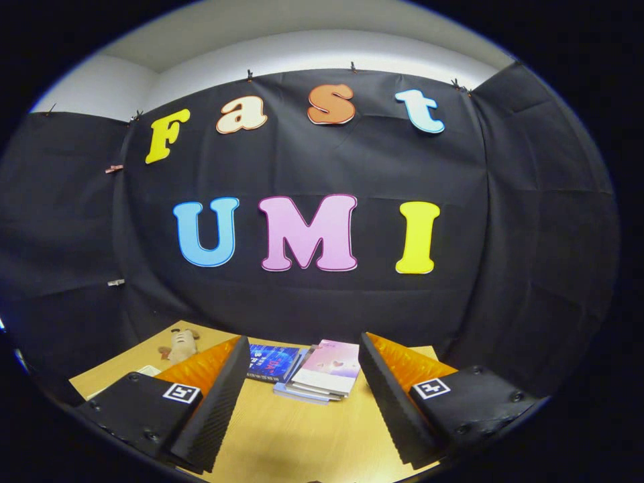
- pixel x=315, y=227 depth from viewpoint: 80 cm
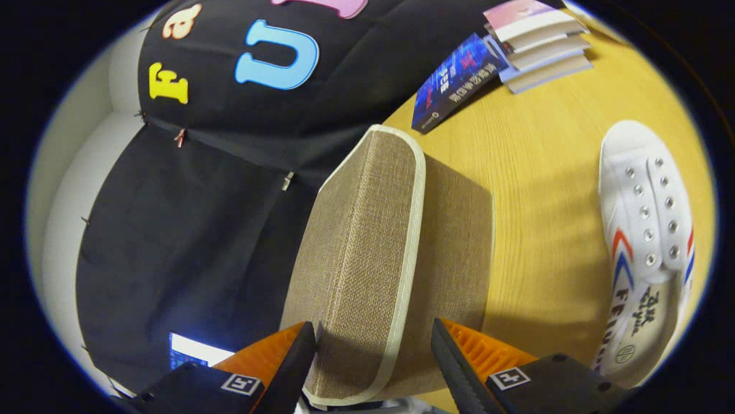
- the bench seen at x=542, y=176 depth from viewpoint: 21 cm
